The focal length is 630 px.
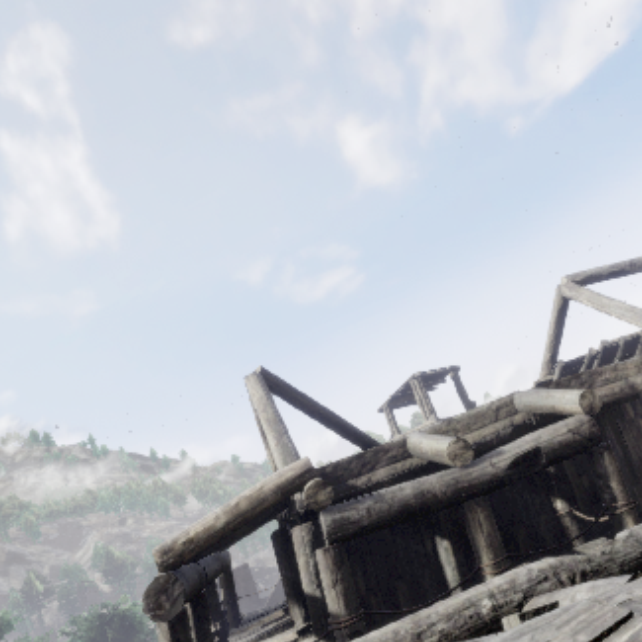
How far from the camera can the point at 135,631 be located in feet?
155

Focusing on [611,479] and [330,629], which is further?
[611,479]

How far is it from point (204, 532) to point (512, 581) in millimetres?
4928

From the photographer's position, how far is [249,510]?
8.95 metres

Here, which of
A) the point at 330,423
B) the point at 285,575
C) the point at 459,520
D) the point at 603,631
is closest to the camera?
the point at 603,631

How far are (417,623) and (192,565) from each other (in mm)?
6298

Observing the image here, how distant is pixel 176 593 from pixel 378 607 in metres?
3.84

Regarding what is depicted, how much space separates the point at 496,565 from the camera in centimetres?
850

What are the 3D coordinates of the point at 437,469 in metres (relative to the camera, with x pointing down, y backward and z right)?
(2.78, -11.14, 2.16)

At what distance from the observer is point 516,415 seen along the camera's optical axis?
11.6 metres

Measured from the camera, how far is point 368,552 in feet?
35.0

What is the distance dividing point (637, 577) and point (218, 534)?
6.47 m

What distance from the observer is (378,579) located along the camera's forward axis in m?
10.5

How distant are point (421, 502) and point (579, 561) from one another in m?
3.66

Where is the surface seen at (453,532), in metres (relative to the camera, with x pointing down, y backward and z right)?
(3.83, -10.65, 2.37)

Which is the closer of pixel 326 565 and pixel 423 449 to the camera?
pixel 326 565

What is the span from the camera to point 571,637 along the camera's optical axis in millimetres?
2977

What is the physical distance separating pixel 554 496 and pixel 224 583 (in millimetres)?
11475

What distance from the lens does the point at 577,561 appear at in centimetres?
527

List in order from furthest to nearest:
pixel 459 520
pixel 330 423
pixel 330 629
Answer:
pixel 330 423 → pixel 459 520 → pixel 330 629

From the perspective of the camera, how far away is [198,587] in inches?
395

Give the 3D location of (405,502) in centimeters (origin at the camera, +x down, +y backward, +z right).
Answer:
(268, -878, 124)

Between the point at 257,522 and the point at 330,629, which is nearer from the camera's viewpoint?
the point at 330,629
